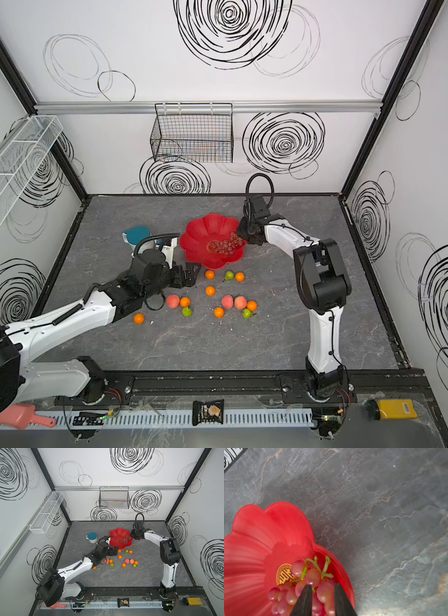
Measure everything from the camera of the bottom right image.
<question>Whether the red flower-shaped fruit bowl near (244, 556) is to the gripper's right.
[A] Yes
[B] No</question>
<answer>[B]</answer>
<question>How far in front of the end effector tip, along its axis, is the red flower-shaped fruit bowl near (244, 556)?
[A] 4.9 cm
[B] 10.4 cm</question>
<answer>[B]</answer>
